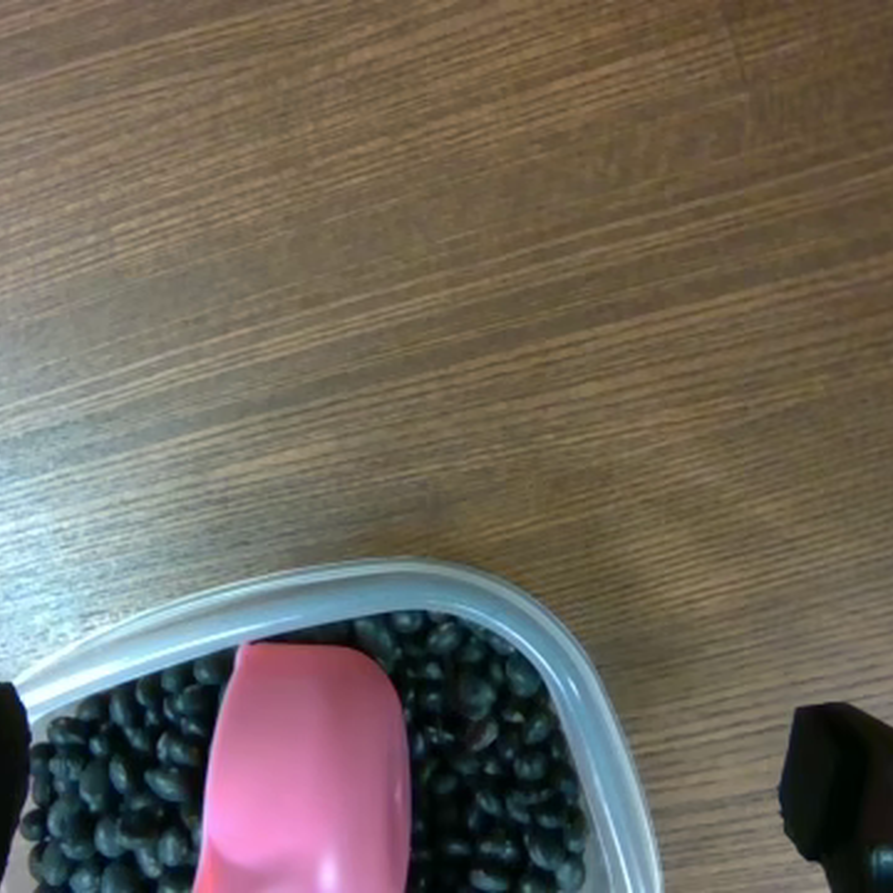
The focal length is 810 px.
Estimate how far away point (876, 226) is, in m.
0.225
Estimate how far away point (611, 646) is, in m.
0.237
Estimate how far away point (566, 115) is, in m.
0.237
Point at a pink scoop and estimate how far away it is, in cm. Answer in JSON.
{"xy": [308, 767], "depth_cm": 16.7}
